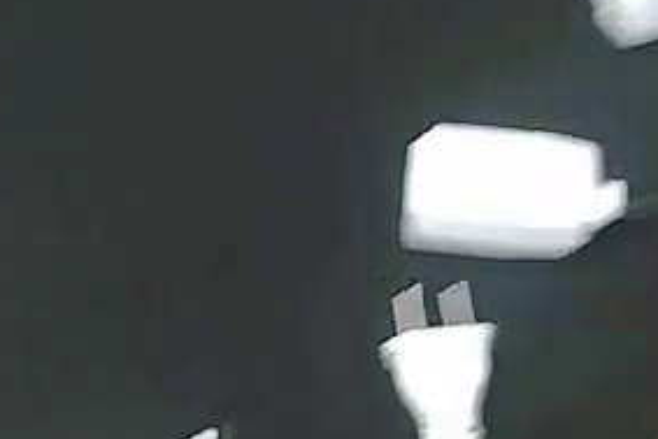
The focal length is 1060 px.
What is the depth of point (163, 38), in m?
0.331
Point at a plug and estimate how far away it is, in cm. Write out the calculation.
Location: (445, 386)
Opposite edges: (394, 384), (487, 384)
Span in the image = 487 - 394 = 93 px
Real span ≈ 2.3 cm
Distance from the camera = focal length * real span / span in the image = 1060 * 2.3 / 93 = 26.2 cm
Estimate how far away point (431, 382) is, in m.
0.264
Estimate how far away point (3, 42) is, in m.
0.331
